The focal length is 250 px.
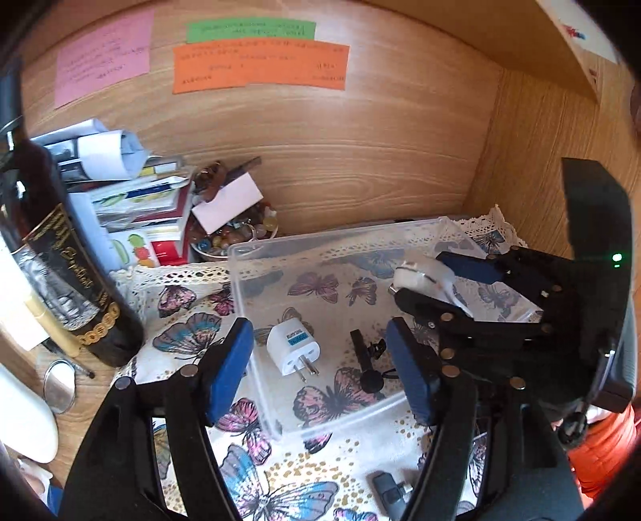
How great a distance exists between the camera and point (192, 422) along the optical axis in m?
0.049

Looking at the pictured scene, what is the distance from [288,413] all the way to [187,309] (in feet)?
0.453

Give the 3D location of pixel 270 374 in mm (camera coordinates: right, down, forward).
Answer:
(-42, 97, 188)

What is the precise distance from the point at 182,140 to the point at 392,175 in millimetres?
309

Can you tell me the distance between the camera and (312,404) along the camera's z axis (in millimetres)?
172

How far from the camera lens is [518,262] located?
13.9cm

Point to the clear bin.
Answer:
[256, 280]

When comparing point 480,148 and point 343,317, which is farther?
point 480,148

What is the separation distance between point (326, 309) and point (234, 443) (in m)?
0.156

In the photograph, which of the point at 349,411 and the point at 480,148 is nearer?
the point at 349,411

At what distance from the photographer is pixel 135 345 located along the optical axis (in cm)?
18.2

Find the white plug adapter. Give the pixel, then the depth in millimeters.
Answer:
(291, 350), 170 millimeters

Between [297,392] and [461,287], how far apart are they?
9.56 inches

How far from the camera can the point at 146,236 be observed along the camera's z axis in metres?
0.181

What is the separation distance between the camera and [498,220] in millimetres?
368

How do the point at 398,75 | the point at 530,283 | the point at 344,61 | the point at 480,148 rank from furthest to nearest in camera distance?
the point at 480,148 > the point at 398,75 > the point at 344,61 > the point at 530,283

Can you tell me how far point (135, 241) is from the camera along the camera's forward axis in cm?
17.7

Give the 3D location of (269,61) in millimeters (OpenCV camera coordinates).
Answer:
(-57, -222, 206)

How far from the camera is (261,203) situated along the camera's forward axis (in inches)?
11.54
